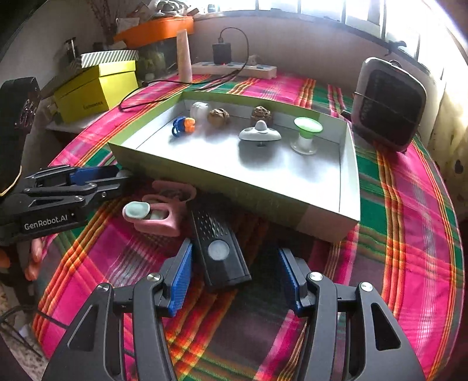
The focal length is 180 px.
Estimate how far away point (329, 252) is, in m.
0.12
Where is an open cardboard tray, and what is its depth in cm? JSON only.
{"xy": [349, 176], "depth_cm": 13.4}
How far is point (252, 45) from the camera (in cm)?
43.1
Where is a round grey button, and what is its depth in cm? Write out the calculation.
Pixel: (219, 249)
Opposite edges: (207, 250), (229, 250)
Apparent size = 229 - 207 = 22 px
Physical size ~ 1.3 cm
Depth = focal length * physical size / apparent size = 180 * 1.3 / 22 = 10.6 cm
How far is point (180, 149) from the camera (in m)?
0.20
